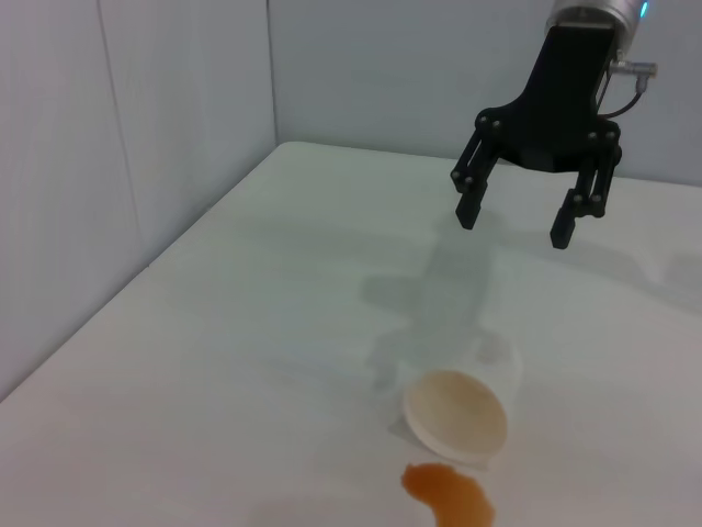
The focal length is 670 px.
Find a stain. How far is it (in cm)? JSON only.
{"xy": [450, 497], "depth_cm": 44.0}
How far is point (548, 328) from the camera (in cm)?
60.4
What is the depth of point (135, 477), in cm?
44.8
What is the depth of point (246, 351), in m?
0.56
